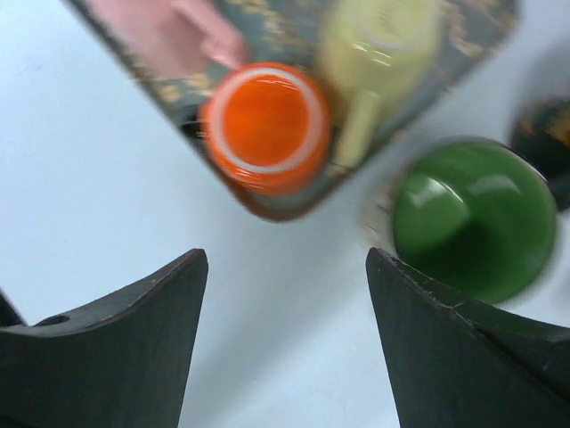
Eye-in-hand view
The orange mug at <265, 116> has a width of 9 cm.
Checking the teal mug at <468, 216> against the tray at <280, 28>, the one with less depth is the teal mug.
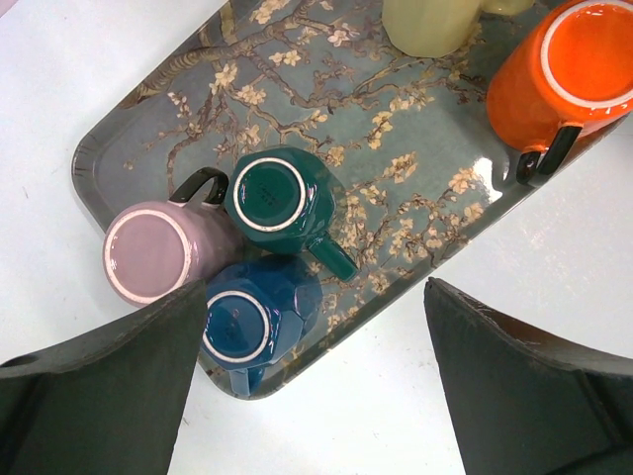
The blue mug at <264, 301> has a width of 7 cm.
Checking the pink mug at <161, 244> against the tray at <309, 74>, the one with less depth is the pink mug.
